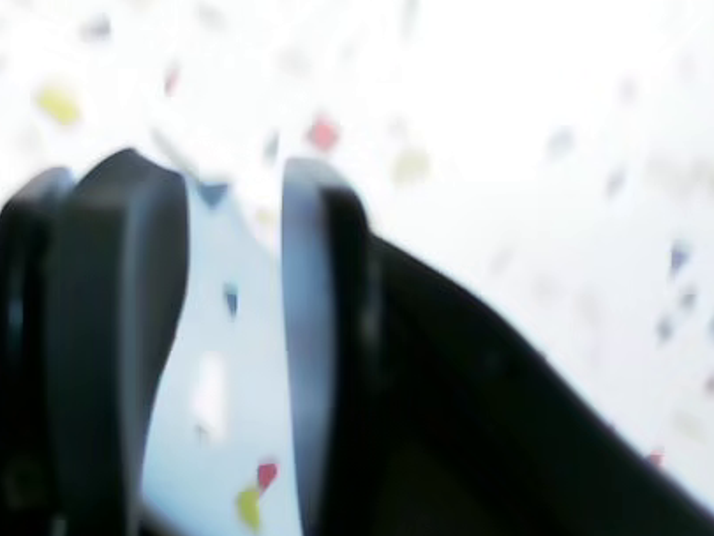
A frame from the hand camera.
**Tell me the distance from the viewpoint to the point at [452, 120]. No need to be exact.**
approximately 257 mm

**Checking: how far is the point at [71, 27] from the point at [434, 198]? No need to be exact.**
approximately 101 mm

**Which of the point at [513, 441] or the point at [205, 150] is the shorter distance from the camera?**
the point at [513, 441]

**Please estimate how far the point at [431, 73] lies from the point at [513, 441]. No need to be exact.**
approximately 191 mm

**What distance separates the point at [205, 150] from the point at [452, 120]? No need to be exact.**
approximately 66 mm

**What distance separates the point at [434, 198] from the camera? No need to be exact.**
approximately 256 mm

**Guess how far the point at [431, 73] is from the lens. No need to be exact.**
approximately 254 mm

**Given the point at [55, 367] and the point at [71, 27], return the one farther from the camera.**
the point at [71, 27]

